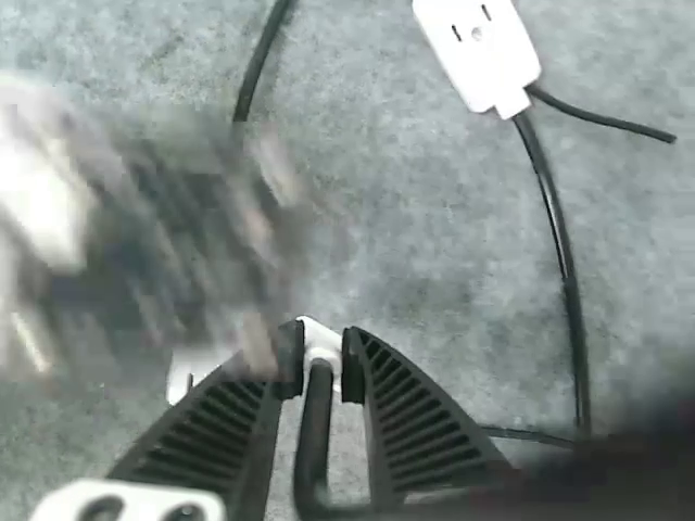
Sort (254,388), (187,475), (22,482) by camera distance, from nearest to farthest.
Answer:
1. (187,475)
2. (254,388)
3. (22,482)

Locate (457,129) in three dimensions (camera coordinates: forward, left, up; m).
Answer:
(0.202, -0.041, 0.054)

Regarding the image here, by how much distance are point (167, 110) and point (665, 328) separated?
222 millimetres

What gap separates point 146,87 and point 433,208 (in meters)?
0.126

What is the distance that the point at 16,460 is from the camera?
0.193 meters

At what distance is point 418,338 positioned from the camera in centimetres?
19.9

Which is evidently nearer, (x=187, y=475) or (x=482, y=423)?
(x=187, y=475)

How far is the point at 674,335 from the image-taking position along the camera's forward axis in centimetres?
20.2

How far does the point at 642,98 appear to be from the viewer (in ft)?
0.672

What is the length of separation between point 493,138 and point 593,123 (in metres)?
0.042

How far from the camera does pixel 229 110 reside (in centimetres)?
19.9

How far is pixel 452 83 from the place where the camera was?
0.202 m

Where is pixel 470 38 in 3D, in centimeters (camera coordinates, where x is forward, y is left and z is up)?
(18.3, -4.2, 8.3)

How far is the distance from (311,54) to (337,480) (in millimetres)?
173

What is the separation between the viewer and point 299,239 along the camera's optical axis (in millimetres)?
198

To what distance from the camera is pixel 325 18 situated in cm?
20.2

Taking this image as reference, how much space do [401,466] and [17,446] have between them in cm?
18.3

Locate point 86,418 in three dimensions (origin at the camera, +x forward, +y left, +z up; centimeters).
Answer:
(19.4, 10.8, -6.2)

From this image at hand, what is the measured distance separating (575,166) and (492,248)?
1.90 inches

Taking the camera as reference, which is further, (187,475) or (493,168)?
(493,168)

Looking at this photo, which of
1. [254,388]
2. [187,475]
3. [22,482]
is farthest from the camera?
[22,482]

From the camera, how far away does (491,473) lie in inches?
3.17

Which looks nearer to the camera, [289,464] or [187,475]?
[187,475]
